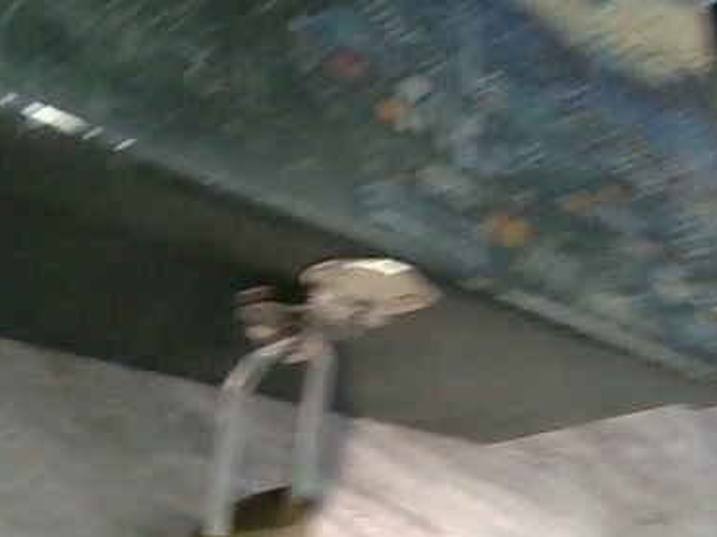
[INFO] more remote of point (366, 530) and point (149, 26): point (366, 530)
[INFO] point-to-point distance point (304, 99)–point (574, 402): 11 cm
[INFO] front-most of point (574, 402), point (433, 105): point (433, 105)
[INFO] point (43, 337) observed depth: 16 cm
